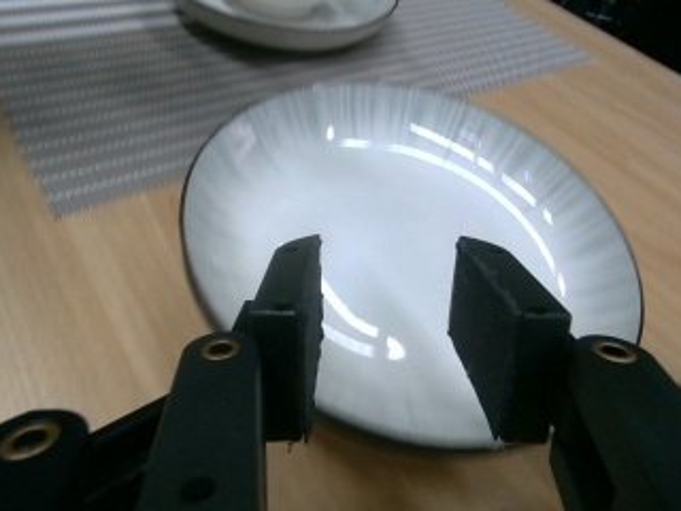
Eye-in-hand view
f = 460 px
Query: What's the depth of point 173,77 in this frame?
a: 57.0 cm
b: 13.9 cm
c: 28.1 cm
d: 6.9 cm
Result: c: 28.1 cm
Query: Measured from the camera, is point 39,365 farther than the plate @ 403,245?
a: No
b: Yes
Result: a: No
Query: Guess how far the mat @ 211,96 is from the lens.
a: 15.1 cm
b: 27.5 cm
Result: b: 27.5 cm
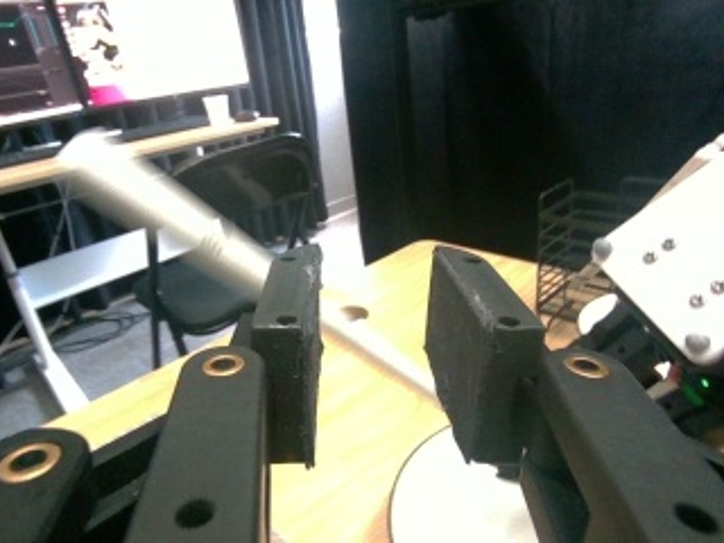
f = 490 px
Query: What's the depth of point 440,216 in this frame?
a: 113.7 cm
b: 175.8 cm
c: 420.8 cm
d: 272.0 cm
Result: b: 175.8 cm
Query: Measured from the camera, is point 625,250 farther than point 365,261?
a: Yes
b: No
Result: b: No
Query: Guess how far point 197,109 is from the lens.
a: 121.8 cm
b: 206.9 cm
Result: b: 206.9 cm
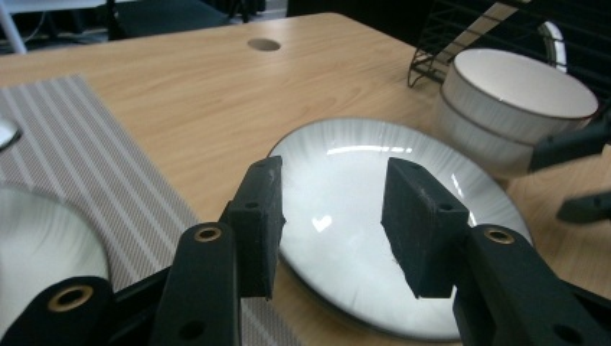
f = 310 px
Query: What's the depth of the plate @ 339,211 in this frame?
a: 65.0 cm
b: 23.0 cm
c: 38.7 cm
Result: b: 23.0 cm
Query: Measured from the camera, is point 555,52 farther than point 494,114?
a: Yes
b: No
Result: a: Yes
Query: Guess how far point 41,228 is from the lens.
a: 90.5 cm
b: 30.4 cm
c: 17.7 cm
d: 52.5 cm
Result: c: 17.7 cm
